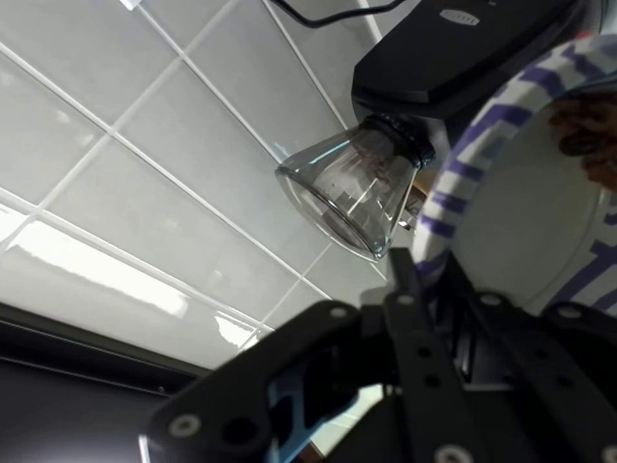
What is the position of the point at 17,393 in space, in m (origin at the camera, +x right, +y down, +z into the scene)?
(-0.265, 0.148, 0.444)

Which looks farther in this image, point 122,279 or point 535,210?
point 122,279

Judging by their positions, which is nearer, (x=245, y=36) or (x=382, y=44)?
(x=382, y=44)

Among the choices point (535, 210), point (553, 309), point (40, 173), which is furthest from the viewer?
point (40, 173)

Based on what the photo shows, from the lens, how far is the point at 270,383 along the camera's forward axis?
94mm

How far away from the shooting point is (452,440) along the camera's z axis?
7.0 centimetres

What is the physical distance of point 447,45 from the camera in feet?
1.35

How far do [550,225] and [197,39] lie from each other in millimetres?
387

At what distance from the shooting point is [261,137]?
56.8 cm

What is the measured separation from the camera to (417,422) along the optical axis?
7.4 centimetres

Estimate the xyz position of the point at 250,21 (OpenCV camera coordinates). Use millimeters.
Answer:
(-58, -216, 489)

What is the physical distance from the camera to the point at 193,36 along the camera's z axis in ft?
1.51

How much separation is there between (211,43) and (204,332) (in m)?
0.39

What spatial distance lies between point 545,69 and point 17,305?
512 mm

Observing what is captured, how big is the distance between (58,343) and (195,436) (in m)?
0.48

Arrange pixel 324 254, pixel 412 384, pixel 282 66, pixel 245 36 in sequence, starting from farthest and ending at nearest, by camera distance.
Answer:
pixel 324 254
pixel 282 66
pixel 245 36
pixel 412 384

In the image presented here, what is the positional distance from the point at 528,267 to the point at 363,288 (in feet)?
2.30

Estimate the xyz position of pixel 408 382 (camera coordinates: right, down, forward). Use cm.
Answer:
(1.9, 2.8, 8.7)

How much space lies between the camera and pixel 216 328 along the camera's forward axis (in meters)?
0.68

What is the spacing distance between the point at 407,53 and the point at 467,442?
16.32 inches

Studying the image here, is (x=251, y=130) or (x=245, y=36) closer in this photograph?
(x=245, y=36)

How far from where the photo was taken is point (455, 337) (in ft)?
0.44

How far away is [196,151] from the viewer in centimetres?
52.3
